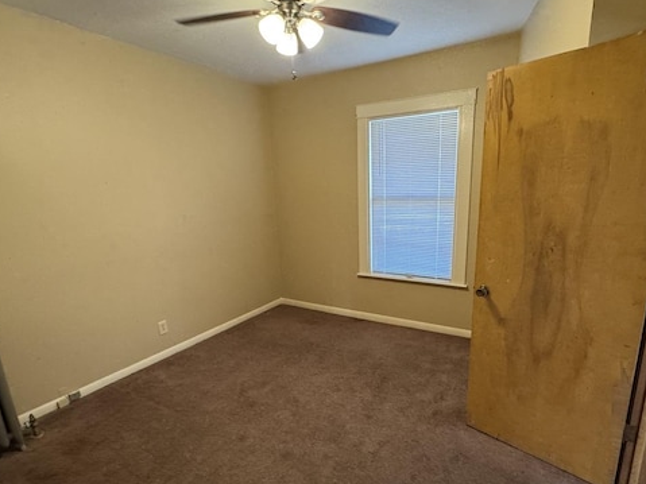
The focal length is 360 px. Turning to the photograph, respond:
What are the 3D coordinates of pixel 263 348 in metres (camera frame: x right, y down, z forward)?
(-0.53, 0.98, 3.25)

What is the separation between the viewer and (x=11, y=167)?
2.32 meters

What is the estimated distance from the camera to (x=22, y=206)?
2360 mm

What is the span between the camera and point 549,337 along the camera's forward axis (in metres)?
1.66

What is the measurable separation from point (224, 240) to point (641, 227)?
3.25 meters

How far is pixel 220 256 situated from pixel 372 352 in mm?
1777

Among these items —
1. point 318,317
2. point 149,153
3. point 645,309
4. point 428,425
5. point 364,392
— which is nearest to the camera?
point 645,309

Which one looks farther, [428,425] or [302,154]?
[302,154]

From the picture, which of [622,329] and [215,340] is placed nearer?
[622,329]

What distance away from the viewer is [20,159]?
2.35m

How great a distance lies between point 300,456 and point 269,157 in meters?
3.13

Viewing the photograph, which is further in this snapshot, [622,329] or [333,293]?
[333,293]

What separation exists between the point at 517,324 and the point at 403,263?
1794mm

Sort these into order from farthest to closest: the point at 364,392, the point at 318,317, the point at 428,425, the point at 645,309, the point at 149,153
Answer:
the point at 318,317, the point at 149,153, the point at 364,392, the point at 428,425, the point at 645,309

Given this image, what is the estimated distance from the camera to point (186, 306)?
336cm

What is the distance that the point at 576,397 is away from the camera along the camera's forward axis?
1.59m

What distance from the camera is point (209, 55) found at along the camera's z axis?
10.2ft

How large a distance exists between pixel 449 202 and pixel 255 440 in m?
2.45

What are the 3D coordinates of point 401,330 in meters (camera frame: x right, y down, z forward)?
(0.79, 0.89, 3.46)

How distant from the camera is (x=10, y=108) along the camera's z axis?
2313 mm

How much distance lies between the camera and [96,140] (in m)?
2.71

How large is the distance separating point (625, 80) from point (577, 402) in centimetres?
142

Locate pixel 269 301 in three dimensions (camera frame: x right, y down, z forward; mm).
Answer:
(-631, 723, 4288)
